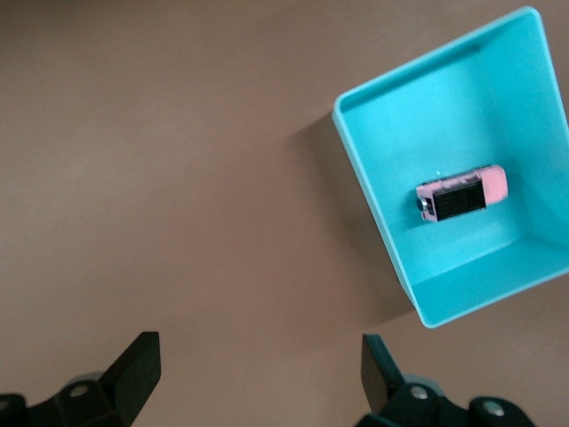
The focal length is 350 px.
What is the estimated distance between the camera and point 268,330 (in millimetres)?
558

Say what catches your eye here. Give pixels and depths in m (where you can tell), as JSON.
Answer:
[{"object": "toy", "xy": [462, 195], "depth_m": 0.465}, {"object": "bin", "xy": [373, 178]}]

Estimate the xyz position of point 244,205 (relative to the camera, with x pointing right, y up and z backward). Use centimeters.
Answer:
(-6.2, 1.3, -51.2)

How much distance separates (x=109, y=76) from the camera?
1.535 feet

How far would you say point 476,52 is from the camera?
1.512 feet

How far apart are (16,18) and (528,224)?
2.548ft

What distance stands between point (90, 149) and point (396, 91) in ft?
1.449

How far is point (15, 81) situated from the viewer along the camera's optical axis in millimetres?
466

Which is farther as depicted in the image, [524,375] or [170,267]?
[524,375]

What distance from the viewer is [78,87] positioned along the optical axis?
470mm

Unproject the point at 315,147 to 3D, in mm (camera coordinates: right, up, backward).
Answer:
(41, 97, -496)

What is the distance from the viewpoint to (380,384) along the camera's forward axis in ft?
0.384

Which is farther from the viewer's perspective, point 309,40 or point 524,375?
point 524,375

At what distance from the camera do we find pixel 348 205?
0.516 meters

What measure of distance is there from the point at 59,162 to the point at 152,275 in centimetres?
21.2

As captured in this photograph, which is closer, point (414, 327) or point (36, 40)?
point (36, 40)

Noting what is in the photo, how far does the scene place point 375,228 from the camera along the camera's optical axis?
525 mm

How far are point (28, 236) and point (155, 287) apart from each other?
0.202 m
